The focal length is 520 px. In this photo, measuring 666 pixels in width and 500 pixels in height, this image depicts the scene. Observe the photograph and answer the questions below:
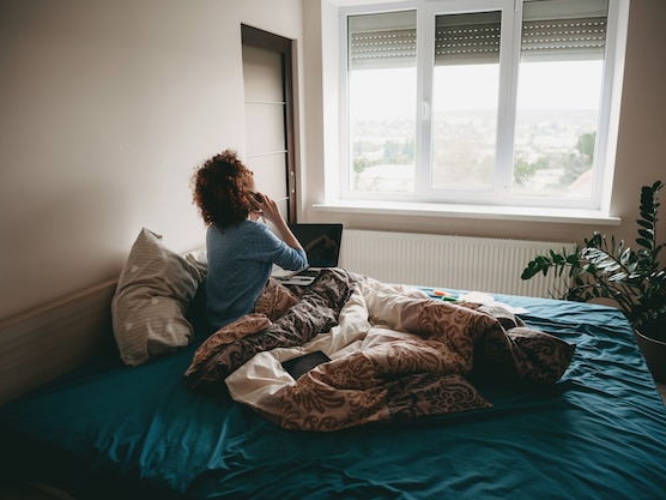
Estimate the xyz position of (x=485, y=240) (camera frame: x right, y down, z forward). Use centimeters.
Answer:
(96, -6, 330)

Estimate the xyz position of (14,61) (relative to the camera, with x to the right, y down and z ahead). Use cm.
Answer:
(-100, -59, 164)

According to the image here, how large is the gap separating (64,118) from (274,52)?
5.86ft

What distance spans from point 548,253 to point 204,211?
2153 mm

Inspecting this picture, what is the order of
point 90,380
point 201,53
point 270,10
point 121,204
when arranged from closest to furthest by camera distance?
point 90,380, point 121,204, point 201,53, point 270,10

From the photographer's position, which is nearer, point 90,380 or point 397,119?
point 90,380

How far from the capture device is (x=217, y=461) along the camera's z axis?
134 centimetres

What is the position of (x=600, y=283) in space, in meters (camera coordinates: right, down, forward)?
(1.41, 0.18, 2.76)

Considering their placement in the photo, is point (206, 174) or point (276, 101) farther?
point (276, 101)

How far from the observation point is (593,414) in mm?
1523

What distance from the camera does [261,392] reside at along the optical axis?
1545 millimetres

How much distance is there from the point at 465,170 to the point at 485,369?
215cm

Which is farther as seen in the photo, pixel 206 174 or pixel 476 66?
pixel 476 66

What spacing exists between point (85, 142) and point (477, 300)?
1.70 m

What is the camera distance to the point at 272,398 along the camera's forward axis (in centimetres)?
151

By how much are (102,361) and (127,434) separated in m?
0.51

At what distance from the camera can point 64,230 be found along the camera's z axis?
6.09 feet

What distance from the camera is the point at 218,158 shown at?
2.03 m

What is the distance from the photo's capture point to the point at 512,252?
326 centimetres

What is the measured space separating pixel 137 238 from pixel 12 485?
0.96 meters

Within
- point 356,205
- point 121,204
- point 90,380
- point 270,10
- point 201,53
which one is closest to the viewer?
point 90,380

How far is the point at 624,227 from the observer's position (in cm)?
309

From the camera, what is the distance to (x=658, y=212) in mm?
2993
